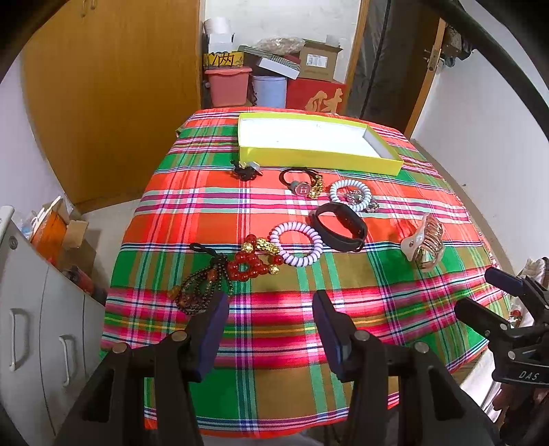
Which has the lower depth value, the plaid-covered tabletop seen at (x=275, y=343) or the spot at (x=376, y=147)? Answer: the plaid-covered tabletop seen at (x=275, y=343)
Which is closer to the camera if you compare the spot at (x=346, y=352) and the shallow yellow box seen at (x=319, y=156)? Answer: the spot at (x=346, y=352)
hey which is further back, the round charm seen at (x=302, y=189) or the dark beaded tassel charm seen at (x=202, y=288) Answer: the round charm
So is the small black clip seen at (x=245, y=170) further from the camera than 100 mm, would you say? Answer yes or no. Answer: yes
Please give distance of the small black clip seen at (x=245, y=170) from the shallow yellow box seen at (x=319, y=156). Answer: 109 mm
Please determine how far apart the spot at (x=346, y=352) and the dark beaded tassel charm seen at (x=202, y=288) are. Answer: 140 mm
Could you figure out which of the spot at (x=381, y=81) and the black wristband seen at (x=340, y=226) is farther away? Answer: the spot at (x=381, y=81)
Looking at this photo, would you say the spot at (x=360, y=322) is nearer to the camera than the spot at (x=360, y=233)? Answer yes or no. Answer: yes
